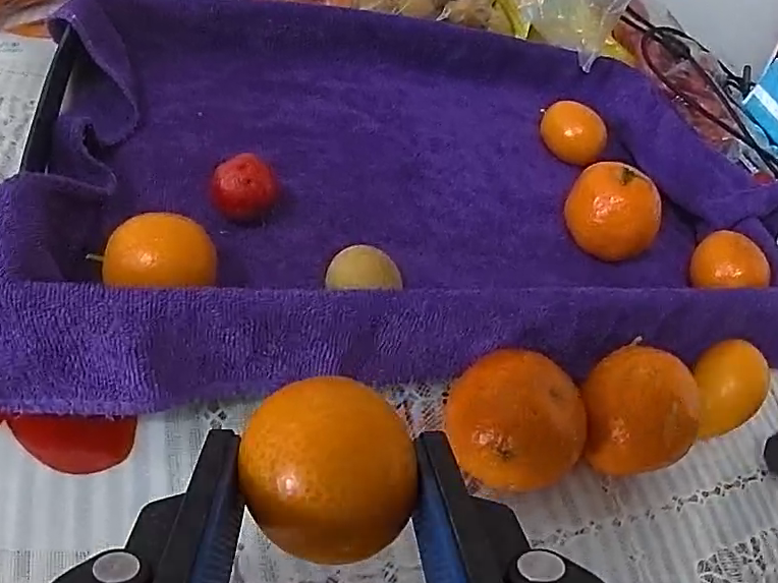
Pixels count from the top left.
The small red fruit at (242, 186) — how wide is it in reality?
Roughly 0.02 meters
Do you know how wide the round orange at (327, 457) is?
Roughly 0.03 meters
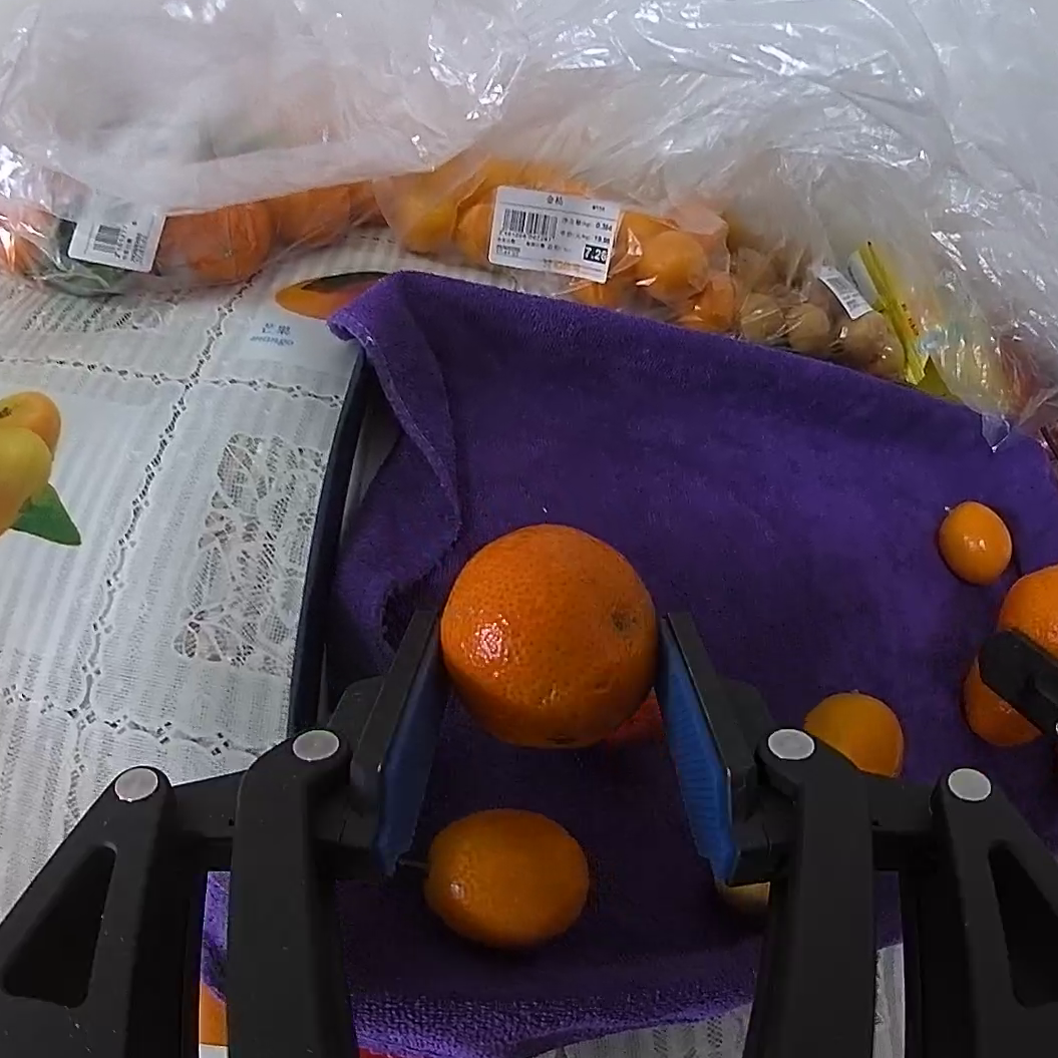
The large orange at (548, 627) — how wide is it in reality?
Roughly 0.04 meters
